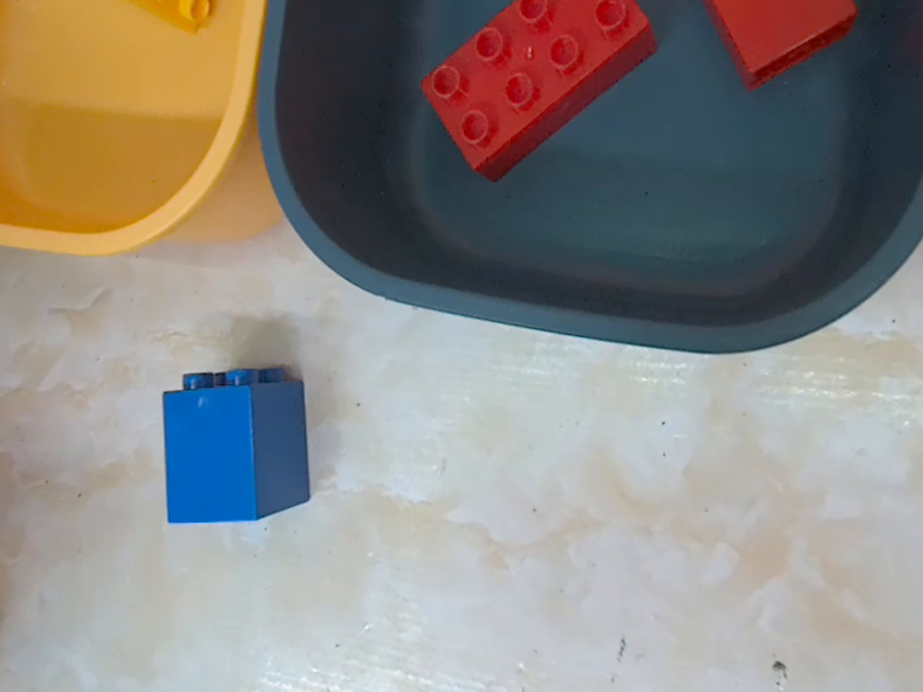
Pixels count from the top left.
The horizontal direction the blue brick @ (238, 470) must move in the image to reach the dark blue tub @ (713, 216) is right.
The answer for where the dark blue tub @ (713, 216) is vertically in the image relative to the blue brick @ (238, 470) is up.
